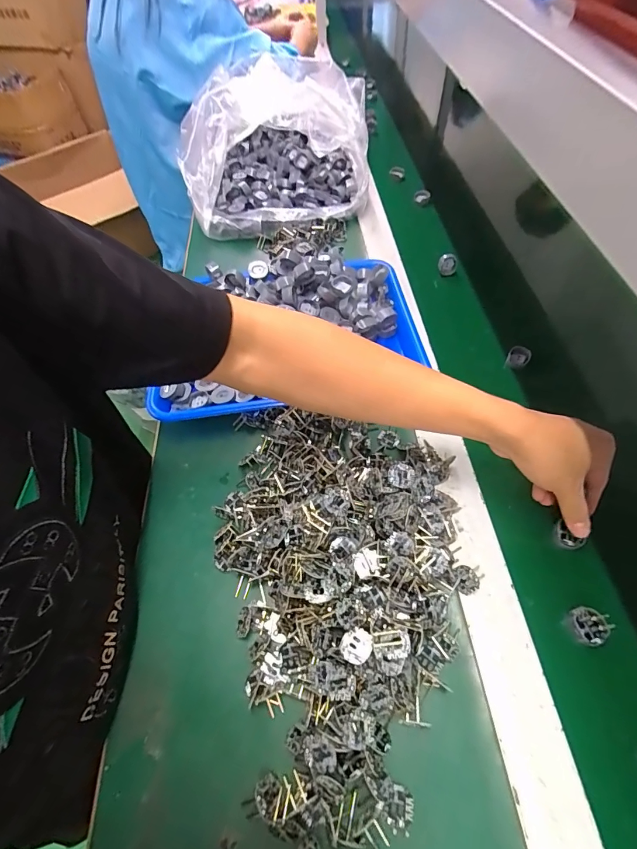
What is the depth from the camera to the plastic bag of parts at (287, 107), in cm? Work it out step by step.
Edge pixels: (179, 146), (367, 146)
Real span parallel to the image plane ≈ 33.8 cm
Span in the image = 367 - 179 = 188 px
Focal length ≈ 400 px
Distance from the camera = focal length * real span / span in the image = 400 * 33.8 / 188 = 71.9 cm
